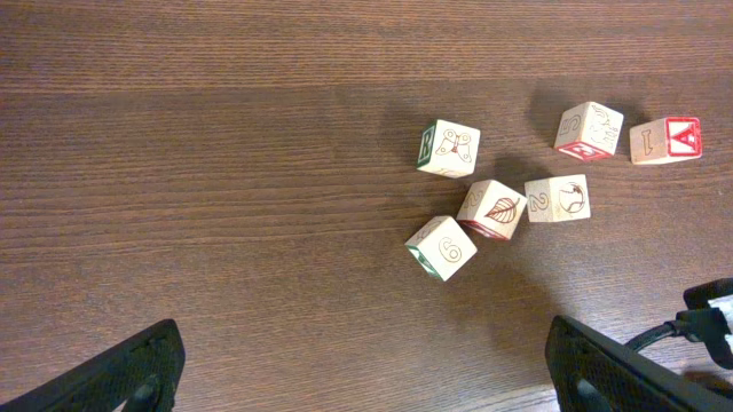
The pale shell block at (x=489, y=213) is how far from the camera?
about 24 centimeters

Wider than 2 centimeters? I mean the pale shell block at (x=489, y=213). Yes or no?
yes

